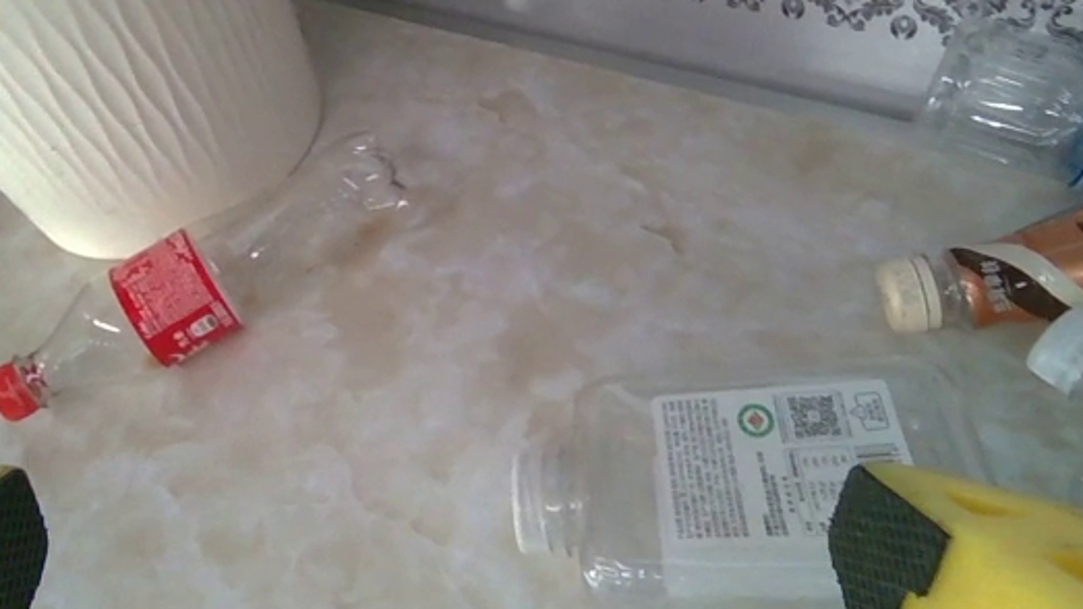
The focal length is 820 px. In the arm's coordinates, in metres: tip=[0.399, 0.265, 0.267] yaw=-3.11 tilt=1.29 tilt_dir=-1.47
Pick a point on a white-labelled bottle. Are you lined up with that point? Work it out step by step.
White-labelled bottle: at (746, 489)
Spot straight below the gripper: below the picture
Error right in the picture ≈ 0.063 m
Error up in the picture ≈ 0.094 m
Picture right, in the arm's axes = (cos(yaw), sin(yaw)) = (cos(-3.11), sin(-3.11)) = (-1.000, -0.032)
Picture up, in the arm's axes = (-sin(yaw), cos(yaw)) = (0.032, -1.000)
Move = error right * picture right + error up * picture up = 0.063 * (-1.000, -0.032) + 0.094 * (0.032, -1.000) = (-0.060, -0.096) m
Target = tip + move = (0.399, 0.265) + (-0.060, -0.096) = (0.339, 0.169) m
Distance to move = sqrt((-0.060)^2 + (-0.096)^2) = 0.113 m
Lined up (within 0.02 m)? 0.113 >= 0.02, so no
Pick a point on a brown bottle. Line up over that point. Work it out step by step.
Brown bottle: at (994, 284)
Spot straight below the gripper: below the picture
Error right in the picture ≈ 0.186 m
Error up in the picture ≈ 0.173 m
Picture right, in the arm's axes = (cos(yaw), sin(yaw)) = (cos(-3.11), sin(-3.11)) = (-1.000, -0.032)
Picture up, in the arm's axes = (-sin(yaw), cos(yaw)) = (0.032, -1.000)
Move = error right * picture right + error up * picture up = 0.186 * (-1.000, -0.032) + 0.173 * (0.032, -1.000) = (-0.180, -0.179) m
Target = tip + move = (0.399, 0.265) + (-0.180, -0.179) = (0.219, 0.086) m
Distance to move = sqrt((-0.180)^2 + (-0.179)^2) = 0.254 m
Lined up before moving (within 0.02 m)? 0.254 >= 0.02, so no
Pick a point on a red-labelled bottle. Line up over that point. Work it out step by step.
Red-labelled bottle: at (168, 299)
Spot straight below the gripper: below the picture
Error right in the picture ≈ -0.185 m
Error up in the picture ≈ 0.227 m
Picture right, in the arm's axes = (cos(yaw), sin(yaw)) = (cos(-3.11), sin(-3.11)) = (-1.000, -0.032)
Picture up, in the arm's axes = (-sin(yaw), cos(yaw)) = (0.032, -1.000)
Move = error right * picture right + error up * picture up = -0.185 * (-1.000, -0.032) + 0.227 * (0.032, -1.000) = (0.192, -0.221) m
Target = tip + move = (0.399, 0.265) + (0.192, -0.221) = (0.591, 0.044) m
Distance to move = sqrt(0.192^2 + (-0.221)^2) = 0.293 m
Lined up before moving (within 0.02 m)? 0.293 >= 0.02, so no
